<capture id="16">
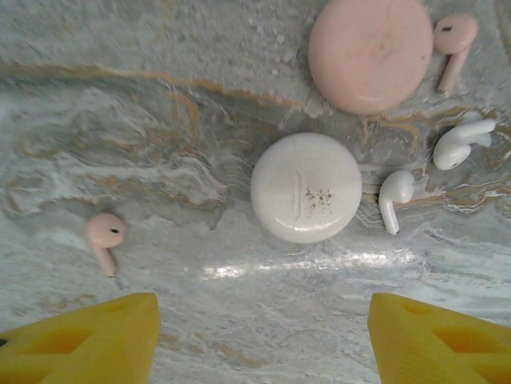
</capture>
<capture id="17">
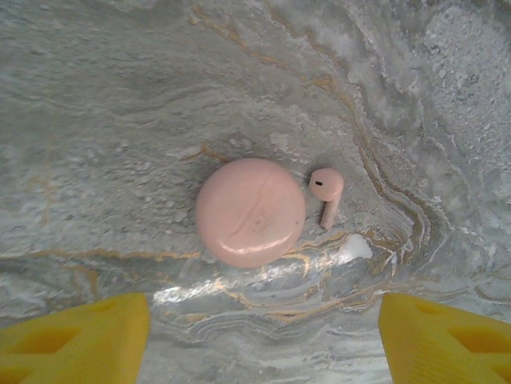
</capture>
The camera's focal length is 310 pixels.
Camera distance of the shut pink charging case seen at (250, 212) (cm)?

Roughly 13.0cm

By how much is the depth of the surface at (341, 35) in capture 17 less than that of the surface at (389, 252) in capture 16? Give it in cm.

2.6cm

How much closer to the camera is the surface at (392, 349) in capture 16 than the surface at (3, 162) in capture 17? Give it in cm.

4.9cm

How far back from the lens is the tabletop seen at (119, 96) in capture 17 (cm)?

Roughly 12.4cm

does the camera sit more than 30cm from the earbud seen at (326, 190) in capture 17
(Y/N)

N

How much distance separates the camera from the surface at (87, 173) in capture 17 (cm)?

Roughly 12.9cm

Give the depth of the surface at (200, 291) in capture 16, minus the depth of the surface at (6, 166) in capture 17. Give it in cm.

4.2cm

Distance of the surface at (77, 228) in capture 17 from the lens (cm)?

Roughly 13.4cm

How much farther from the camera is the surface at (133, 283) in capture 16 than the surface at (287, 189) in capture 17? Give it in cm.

2.4cm

